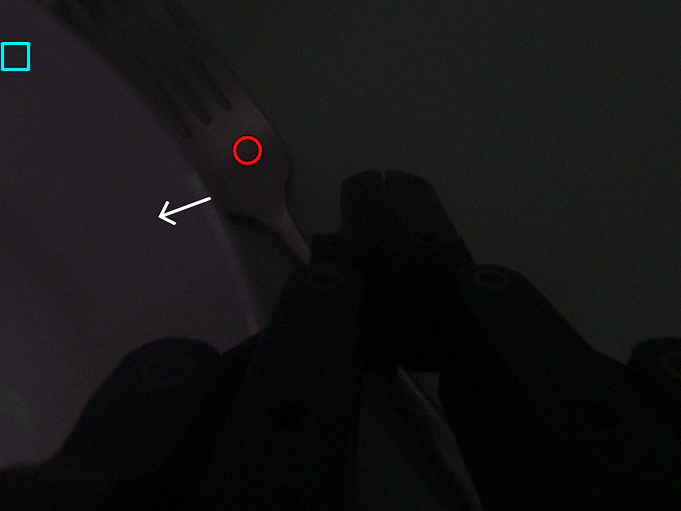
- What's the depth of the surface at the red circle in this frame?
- 0.111 m.
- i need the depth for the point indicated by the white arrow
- 0.080 m.
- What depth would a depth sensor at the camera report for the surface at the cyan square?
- 0.081 m.
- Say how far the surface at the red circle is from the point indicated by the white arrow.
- 0.037 m.
